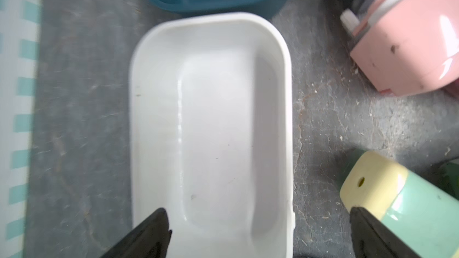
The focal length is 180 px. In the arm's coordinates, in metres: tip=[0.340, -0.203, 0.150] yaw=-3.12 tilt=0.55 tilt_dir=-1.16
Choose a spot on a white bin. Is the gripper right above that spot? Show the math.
White bin: at (211, 87)
Going straight down, the gripper lands at: (280, 164)
Gap right in the image ≈ -0.088 m
Gap up in the image ≈ 0.090 m
Image right, in the arm's axes = (cos(yaw), sin(yaw)) = (cos(-3.12), sin(-3.12)) = (-1.000, -0.022)
Image up, in the arm's axes = (-sin(yaw), cos(yaw)) = (0.022, -1.000)
Move = gap right × image right + gap up × image up = -0.088 × (-1.000, -0.022) + 0.090 × (0.022, -1.000) = (0.090, -0.088) m
Goal = tip + move = (0.340, -0.203) + (0.090, -0.088) = (0.430, -0.291) m
Length of the move = √(0.090² + (-0.088)²) = 0.126 m
Lined up (within 0.02 m)? 0.126 ≥ 0.02, so no
